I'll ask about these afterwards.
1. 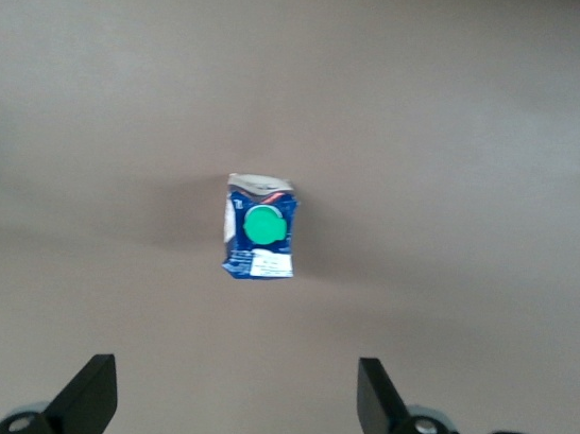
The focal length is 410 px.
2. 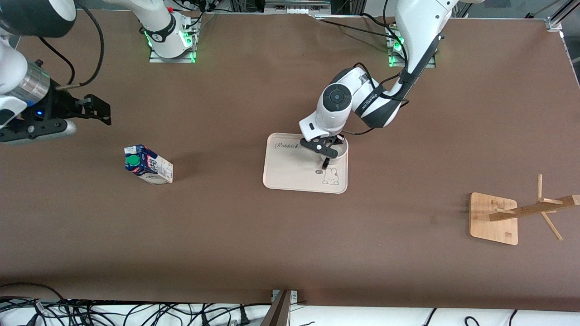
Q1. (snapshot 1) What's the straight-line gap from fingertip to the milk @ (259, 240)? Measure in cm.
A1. 19.1 cm

